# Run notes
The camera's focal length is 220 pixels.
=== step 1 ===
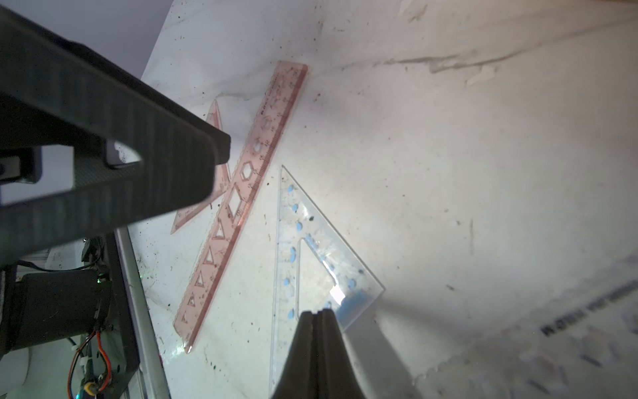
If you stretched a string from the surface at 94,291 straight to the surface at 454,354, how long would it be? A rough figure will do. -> 32 cm
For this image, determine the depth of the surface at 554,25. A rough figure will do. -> 8 cm
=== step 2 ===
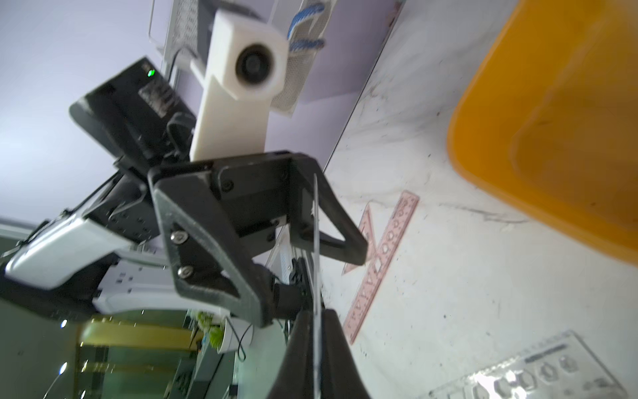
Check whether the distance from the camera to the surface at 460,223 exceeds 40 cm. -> no
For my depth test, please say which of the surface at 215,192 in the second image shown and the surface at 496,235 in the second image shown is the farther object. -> the surface at 496,235 in the second image shown
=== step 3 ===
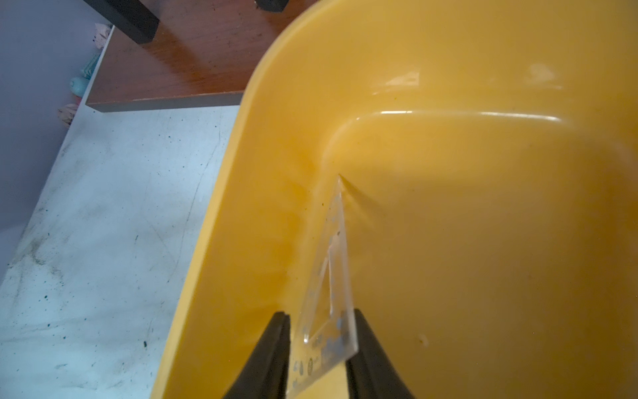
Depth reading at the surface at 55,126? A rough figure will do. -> 34 cm
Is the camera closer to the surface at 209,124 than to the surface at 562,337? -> no
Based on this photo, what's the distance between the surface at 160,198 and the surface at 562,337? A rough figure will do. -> 26 cm
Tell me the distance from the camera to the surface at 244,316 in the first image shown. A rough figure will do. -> 14 cm
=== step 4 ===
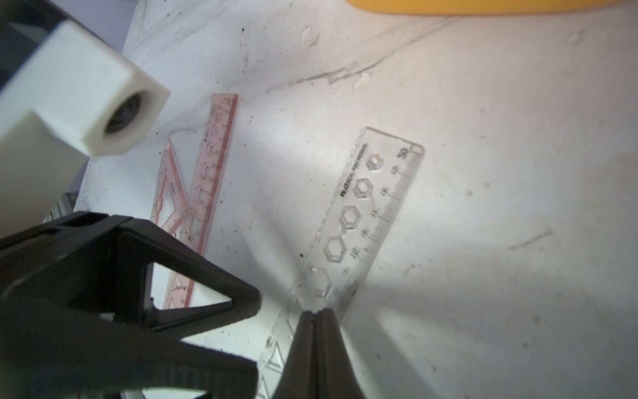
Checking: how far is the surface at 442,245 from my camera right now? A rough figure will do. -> 9 cm
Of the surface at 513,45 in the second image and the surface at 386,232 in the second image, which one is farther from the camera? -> the surface at 386,232 in the second image
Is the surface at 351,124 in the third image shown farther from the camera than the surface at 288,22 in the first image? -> no
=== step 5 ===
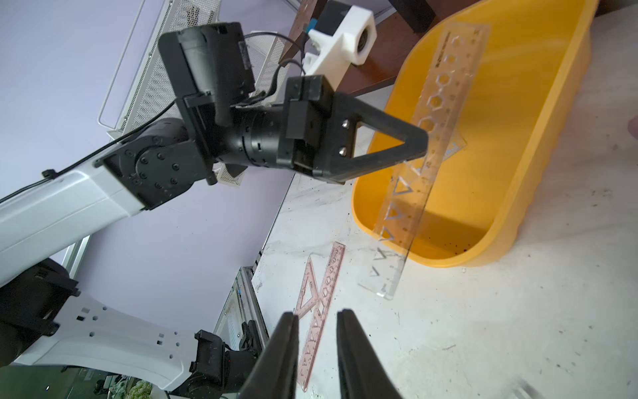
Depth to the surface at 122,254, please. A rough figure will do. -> 59 cm
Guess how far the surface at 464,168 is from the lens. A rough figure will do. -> 25 cm
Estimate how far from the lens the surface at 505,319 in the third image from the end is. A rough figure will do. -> 10 cm
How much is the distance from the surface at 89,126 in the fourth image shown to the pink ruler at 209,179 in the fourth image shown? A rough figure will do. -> 11 cm
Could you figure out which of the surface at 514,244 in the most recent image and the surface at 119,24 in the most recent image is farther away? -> the surface at 119,24 in the most recent image
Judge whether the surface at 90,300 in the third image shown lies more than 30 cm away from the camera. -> no
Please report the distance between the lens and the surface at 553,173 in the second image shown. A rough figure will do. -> 17 cm
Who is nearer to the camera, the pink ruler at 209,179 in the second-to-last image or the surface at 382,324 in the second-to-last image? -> the surface at 382,324 in the second-to-last image
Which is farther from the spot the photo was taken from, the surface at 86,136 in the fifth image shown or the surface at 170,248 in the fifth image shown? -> the surface at 170,248 in the fifth image shown
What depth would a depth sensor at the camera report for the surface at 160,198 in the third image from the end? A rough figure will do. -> 20 cm
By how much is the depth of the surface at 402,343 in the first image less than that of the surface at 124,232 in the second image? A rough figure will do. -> 17 cm
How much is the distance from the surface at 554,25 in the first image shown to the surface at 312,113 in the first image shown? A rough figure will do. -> 11 cm
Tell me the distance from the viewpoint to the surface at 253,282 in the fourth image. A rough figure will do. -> 14 cm
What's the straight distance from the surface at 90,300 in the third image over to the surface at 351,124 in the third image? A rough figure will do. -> 26 cm
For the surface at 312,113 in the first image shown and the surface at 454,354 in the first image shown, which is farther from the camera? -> the surface at 312,113 in the first image shown
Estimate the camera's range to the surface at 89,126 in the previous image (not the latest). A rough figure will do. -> 7 cm
